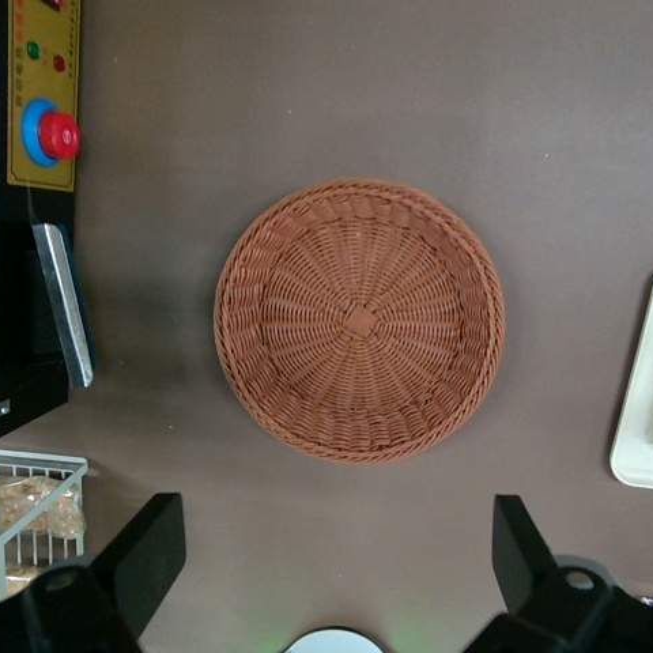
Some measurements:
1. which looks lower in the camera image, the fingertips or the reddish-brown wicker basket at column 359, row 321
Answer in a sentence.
In the camera image, the fingertips appear lower than the reddish-brown wicker basket at column 359, row 321.
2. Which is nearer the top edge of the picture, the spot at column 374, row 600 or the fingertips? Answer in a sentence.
The fingertips are closer to the top edge than the spot at column 374, row 600.
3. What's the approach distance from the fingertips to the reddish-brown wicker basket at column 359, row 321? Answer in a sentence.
Along the tool axis, the reddish-brown wicker basket at column 359, row 321 sits beyond the tool tip by 0.414 meters.
